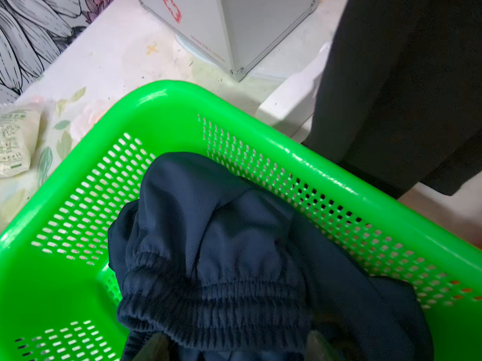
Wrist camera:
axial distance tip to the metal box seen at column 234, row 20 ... 0.253 m
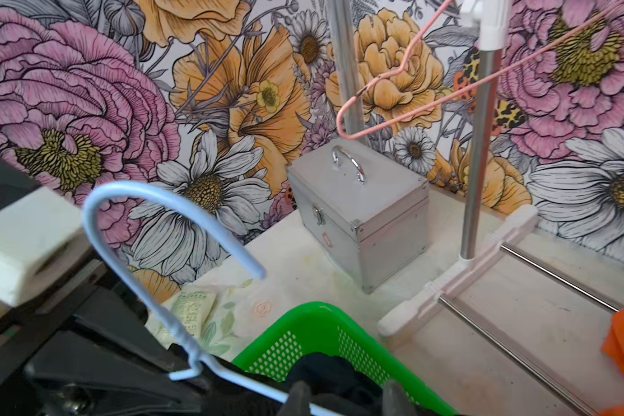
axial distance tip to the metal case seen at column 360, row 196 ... 0.408 m
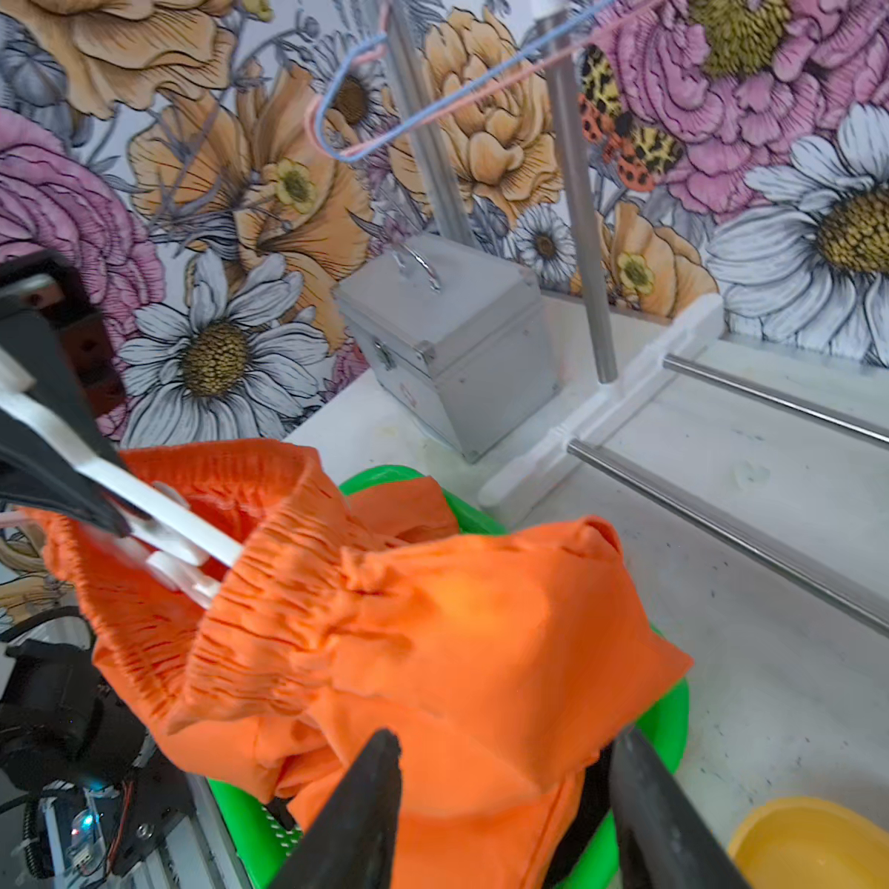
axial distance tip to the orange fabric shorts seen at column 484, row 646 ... 0.054 m
